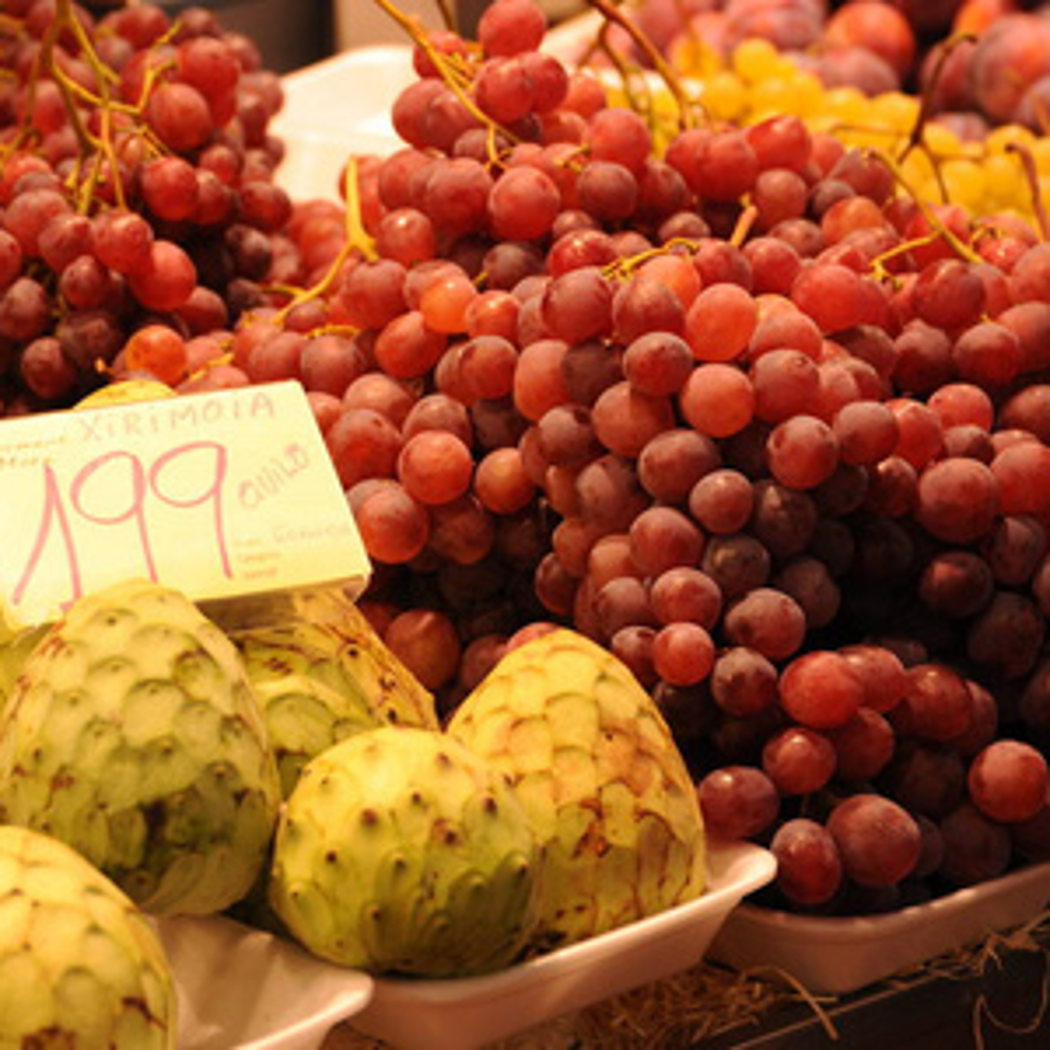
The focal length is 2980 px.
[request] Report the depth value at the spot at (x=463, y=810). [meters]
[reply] 0.824 m
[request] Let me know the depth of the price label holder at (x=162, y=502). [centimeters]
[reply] 91.2 cm
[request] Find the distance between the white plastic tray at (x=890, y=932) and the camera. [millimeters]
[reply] 953 mm
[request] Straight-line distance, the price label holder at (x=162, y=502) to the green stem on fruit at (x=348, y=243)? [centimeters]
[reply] 26.6 cm
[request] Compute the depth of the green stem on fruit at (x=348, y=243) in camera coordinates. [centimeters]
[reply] 115.1 cm
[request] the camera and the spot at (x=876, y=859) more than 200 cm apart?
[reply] No
